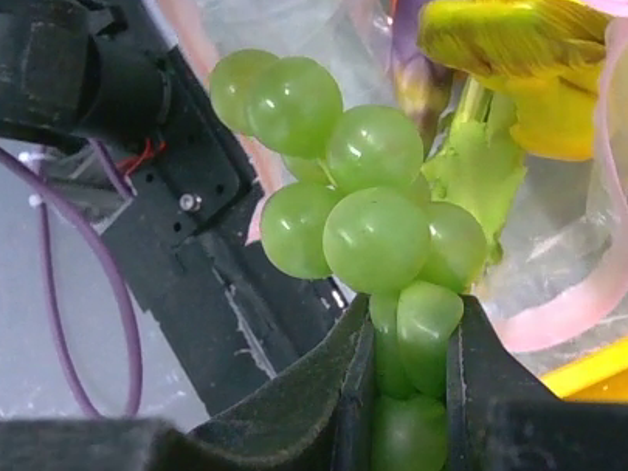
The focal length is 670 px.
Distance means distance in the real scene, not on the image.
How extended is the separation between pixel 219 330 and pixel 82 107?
0.502ft

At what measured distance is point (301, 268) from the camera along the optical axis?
136mm

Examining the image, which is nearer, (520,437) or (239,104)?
(520,437)

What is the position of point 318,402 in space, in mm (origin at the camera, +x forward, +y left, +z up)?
(86, -1, -21)

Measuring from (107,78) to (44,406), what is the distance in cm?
24.3

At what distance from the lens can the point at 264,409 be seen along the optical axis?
0.085 m

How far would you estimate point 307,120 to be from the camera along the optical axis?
128 mm

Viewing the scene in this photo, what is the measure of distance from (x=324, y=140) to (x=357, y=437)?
0.204 ft

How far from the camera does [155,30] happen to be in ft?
1.565

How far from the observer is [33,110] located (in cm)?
36.1

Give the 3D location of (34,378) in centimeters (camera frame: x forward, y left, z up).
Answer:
(52.1, 19.1, -10.1)

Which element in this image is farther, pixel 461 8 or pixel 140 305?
pixel 140 305

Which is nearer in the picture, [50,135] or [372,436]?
[372,436]

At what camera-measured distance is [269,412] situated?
8.3 cm

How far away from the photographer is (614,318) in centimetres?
32.5

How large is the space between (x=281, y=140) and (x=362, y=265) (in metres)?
0.030

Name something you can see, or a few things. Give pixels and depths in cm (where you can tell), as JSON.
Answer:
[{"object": "zip-top bag", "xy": [566, 205]}, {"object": "green grapes", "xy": [363, 220], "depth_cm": 11.5}]

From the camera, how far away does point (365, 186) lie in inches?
4.88
